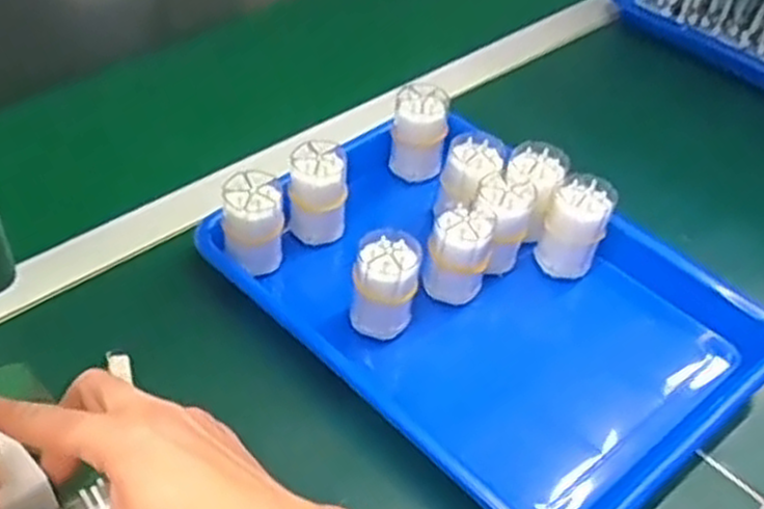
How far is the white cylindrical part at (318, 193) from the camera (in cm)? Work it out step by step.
Endpoints: (314, 139), (314, 247)
Actual size ~ 7.4 cm
Size in pixels = 247 - 139 = 108 px
Focal length ~ 820 px
Distance from the camera = focal length * actual size / size in pixels = 820 * 7.4 / 108 = 56.2 cm
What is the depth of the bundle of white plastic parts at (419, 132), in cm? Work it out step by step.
Endpoints: (424, 80), (410, 183)
Actual size ~ 7.8 cm
Size in pixels = sqrt((424 - 410)**2 + (183 - 80)**2) = 104 px
Distance from the camera = focal length * actual size / size in pixels = 820 * 7.8 / 104 = 61.5 cm
